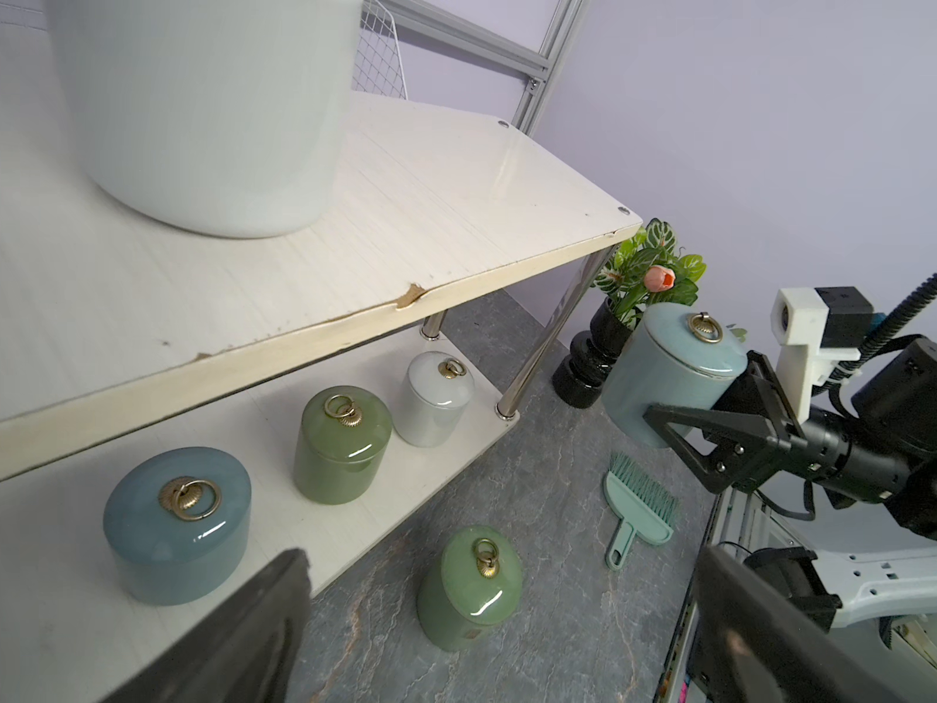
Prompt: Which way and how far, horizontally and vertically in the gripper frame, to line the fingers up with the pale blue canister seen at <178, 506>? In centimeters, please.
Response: It's 19.3 centimeters to the left and 10.3 centimeters down in the gripper's frame.

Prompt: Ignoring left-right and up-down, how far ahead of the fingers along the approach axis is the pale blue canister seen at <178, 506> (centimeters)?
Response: About 11.2 centimeters.

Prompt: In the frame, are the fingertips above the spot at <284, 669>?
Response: Yes.

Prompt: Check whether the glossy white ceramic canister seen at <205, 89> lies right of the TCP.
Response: No.

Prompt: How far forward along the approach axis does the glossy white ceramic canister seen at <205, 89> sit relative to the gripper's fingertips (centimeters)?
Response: 5.5 centimeters from the fingertips.

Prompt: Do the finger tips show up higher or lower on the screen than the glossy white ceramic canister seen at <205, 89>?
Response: In the picture, the finger tips appear lower than the glossy white ceramic canister seen at <205, 89>.

